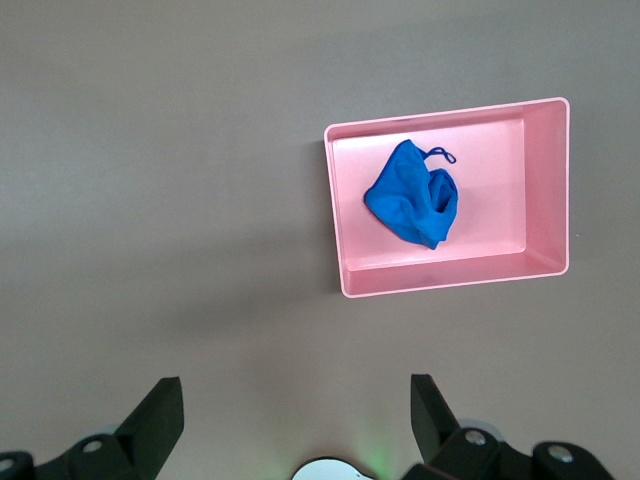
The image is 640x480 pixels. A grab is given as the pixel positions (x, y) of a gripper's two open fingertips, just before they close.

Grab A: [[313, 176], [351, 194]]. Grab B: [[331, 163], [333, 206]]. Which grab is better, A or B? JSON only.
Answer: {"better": "A", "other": "too_narrow"}

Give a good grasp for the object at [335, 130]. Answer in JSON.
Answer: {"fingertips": [[317, 165], [343, 177]]}

